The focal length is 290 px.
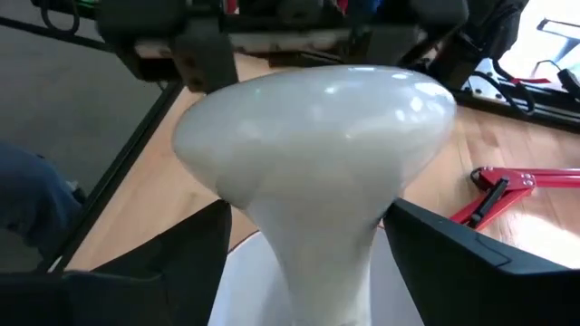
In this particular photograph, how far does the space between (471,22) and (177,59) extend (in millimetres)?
365

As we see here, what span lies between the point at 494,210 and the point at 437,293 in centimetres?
30.5

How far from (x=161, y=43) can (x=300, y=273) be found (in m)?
0.119

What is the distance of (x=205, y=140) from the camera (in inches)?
2.94

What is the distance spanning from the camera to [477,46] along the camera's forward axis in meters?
0.377

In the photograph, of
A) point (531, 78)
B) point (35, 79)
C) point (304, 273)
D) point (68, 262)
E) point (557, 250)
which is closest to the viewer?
point (304, 273)

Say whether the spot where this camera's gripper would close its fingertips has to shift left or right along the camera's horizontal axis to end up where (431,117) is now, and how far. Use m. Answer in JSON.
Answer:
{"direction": "right", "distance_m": 0.025}

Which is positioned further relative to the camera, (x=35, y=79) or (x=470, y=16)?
(x=35, y=79)

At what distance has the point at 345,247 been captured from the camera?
0.095 m

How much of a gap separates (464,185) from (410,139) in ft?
1.106

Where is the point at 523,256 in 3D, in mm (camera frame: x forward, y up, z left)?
(66, -21, -52)

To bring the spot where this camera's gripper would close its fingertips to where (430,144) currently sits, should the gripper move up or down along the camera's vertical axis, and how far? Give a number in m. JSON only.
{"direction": "up", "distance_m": 0.023}

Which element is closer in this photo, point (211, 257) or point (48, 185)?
point (211, 257)

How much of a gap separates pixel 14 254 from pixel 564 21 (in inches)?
54.98

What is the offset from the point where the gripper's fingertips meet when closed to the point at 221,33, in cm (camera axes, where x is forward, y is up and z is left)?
(2.8, 7.9, 4.2)

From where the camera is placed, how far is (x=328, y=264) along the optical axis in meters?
0.099

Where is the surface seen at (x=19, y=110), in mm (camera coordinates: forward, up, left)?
(1153, 207, 1065)

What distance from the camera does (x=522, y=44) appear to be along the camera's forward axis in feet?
1.907

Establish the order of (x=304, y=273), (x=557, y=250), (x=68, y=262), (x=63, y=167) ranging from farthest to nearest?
(x=63, y=167) > (x=557, y=250) > (x=68, y=262) > (x=304, y=273)

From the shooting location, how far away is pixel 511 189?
0.334 meters

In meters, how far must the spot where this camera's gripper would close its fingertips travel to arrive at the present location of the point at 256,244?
0.081

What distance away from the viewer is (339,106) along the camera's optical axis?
0.228ft

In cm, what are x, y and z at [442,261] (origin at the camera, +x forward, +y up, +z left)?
(7.6, -2.5, -3.9)

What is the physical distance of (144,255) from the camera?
0.210 ft

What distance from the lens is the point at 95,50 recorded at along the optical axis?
142.8 centimetres

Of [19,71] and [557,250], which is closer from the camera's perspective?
[557,250]

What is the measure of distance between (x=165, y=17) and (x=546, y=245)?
16.35 inches
